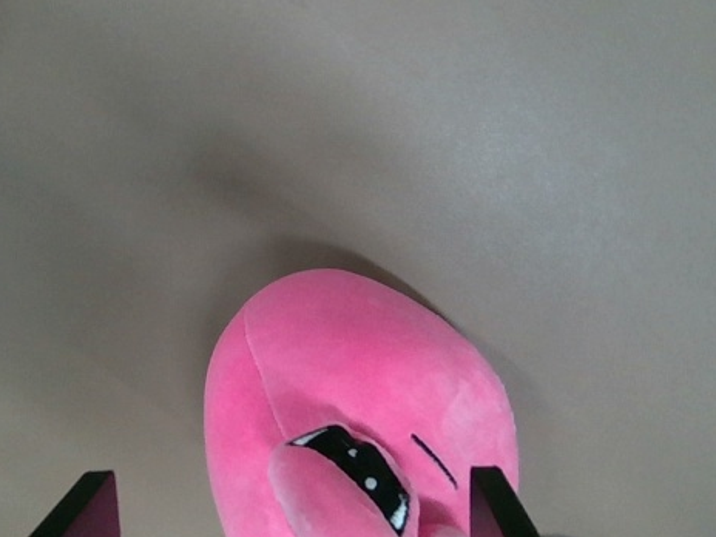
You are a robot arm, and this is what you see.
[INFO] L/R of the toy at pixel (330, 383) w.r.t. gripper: Right.
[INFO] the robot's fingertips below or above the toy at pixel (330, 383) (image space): Below.
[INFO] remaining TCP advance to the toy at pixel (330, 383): 8.9 cm.
